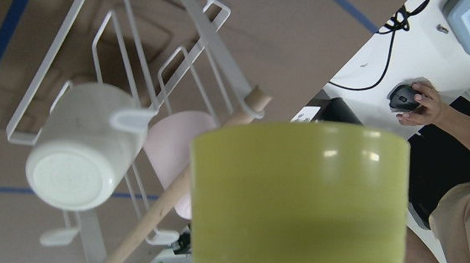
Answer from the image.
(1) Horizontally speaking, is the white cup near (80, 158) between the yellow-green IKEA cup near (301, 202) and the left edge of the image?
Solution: yes
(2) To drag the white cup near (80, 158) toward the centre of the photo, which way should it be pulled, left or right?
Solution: right
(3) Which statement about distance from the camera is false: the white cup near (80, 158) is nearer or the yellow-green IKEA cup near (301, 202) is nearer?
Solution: the white cup is nearer
